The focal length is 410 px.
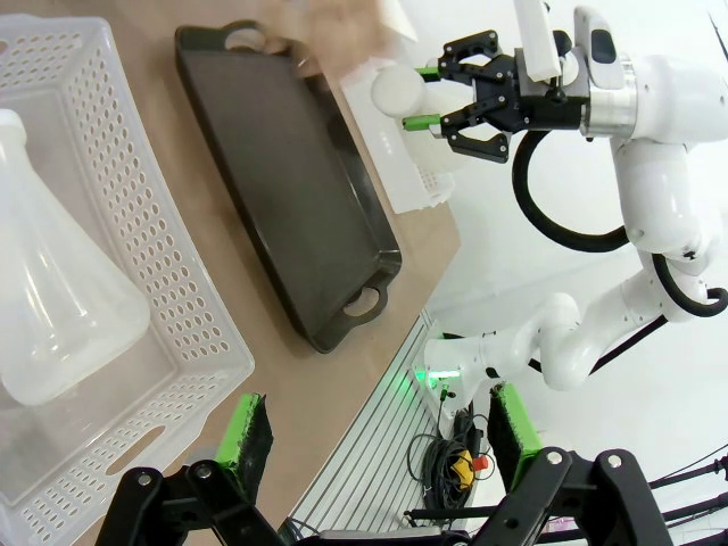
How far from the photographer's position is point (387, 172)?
2.361ft

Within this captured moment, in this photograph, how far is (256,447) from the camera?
0.112 meters

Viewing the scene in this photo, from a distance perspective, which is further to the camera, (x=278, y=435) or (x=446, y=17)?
(x=446, y=17)

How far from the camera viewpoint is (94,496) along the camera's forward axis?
171mm

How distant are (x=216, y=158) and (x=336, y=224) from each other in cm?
20.7

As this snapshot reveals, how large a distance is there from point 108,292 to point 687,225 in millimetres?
502

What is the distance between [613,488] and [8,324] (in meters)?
0.240

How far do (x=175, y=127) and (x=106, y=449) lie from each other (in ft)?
0.971

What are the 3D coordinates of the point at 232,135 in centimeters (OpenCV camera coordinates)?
(-14.6, -15.8, 42.2)

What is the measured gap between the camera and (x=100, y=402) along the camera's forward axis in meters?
0.240

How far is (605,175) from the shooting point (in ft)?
4.828

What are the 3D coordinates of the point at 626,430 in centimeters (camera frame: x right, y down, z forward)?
(128.3, 74.6, 163.8)

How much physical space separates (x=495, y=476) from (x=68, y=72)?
1.392m

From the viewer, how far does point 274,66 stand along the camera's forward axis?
20.52 inches

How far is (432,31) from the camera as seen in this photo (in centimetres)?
143.6

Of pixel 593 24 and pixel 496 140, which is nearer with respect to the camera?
pixel 593 24

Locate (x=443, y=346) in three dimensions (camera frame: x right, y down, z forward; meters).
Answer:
(0.202, 0.175, 1.035)

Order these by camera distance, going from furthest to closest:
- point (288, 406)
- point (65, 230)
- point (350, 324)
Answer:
point (350, 324) > point (288, 406) > point (65, 230)

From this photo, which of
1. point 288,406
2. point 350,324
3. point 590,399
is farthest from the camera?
point 590,399

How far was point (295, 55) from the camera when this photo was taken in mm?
563

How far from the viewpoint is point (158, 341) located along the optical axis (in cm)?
29.4

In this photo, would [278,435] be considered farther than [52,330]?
Yes

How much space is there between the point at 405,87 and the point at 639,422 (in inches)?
78.54
